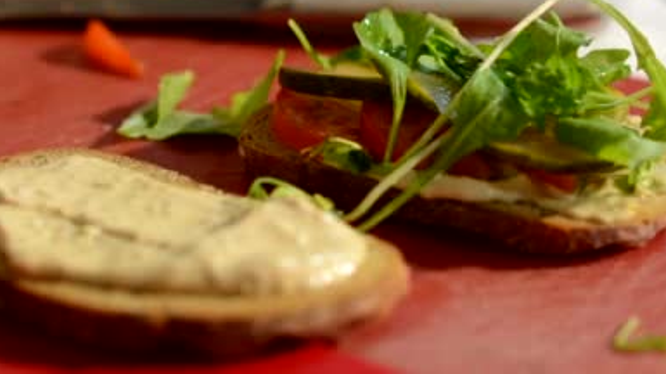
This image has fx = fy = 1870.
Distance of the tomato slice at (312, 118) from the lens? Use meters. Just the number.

0.531

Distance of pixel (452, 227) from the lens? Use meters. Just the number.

0.506

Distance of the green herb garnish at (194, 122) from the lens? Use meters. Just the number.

0.563

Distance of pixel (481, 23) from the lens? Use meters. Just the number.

0.624

